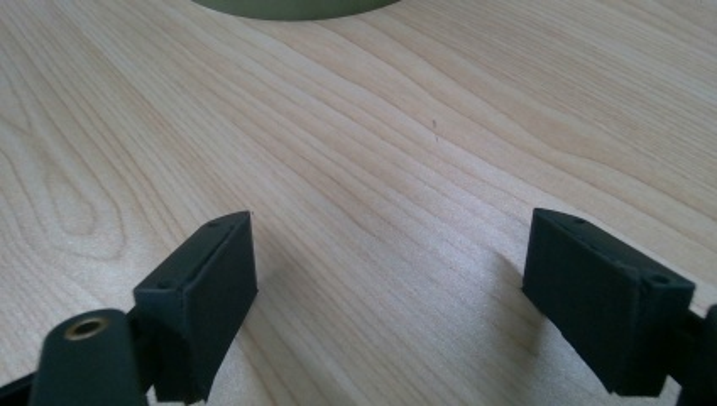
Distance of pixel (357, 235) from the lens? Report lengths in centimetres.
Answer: ~11.0 centimetres
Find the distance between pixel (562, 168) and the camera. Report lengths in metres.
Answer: ~0.122 metres
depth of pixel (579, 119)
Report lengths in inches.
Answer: ~5.2 inches
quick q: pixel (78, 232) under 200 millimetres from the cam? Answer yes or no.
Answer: yes
